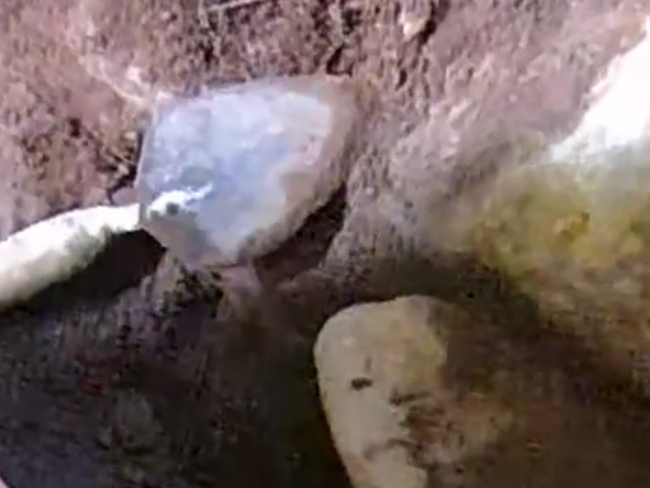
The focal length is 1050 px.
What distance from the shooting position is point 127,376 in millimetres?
598

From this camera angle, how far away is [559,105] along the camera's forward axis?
50.6 centimetres

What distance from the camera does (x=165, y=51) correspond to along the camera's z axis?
0.548 meters

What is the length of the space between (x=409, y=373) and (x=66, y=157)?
0.235 m

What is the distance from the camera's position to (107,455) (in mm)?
602

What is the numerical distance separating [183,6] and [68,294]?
0.173 meters

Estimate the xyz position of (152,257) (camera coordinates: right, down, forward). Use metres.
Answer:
(-0.097, 0.007, 0.586)

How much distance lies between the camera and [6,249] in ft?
1.837

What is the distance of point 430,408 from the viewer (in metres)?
0.489

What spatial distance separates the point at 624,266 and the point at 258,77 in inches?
8.45

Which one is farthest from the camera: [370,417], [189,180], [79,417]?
[79,417]

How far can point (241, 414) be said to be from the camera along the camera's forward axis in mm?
602

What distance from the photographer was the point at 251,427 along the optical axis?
1.976ft

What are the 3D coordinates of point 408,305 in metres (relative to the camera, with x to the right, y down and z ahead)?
(0.038, 0.029, 0.500)

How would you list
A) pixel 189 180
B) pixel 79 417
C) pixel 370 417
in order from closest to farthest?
pixel 370 417 < pixel 189 180 < pixel 79 417

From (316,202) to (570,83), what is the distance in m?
0.143

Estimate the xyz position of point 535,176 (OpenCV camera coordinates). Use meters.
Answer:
(0.094, -0.031, 0.487)

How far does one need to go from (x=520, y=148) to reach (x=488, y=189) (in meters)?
0.025

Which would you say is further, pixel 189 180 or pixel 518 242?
pixel 189 180

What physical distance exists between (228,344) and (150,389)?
2.08 inches

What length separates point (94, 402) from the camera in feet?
1.965

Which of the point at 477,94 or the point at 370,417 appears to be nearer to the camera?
the point at 370,417
